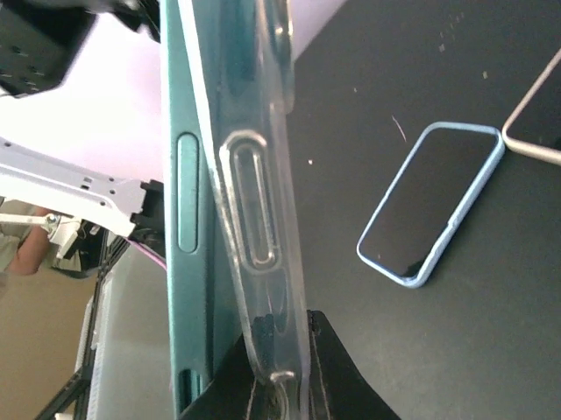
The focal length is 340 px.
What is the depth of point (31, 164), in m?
0.380
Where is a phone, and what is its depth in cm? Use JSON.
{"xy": [454, 157], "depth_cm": 30.1}
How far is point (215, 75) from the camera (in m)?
0.060
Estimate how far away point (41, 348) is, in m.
1.554
